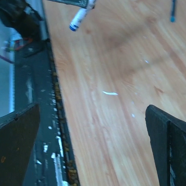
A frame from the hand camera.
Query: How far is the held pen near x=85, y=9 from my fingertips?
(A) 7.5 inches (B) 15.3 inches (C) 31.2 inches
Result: A
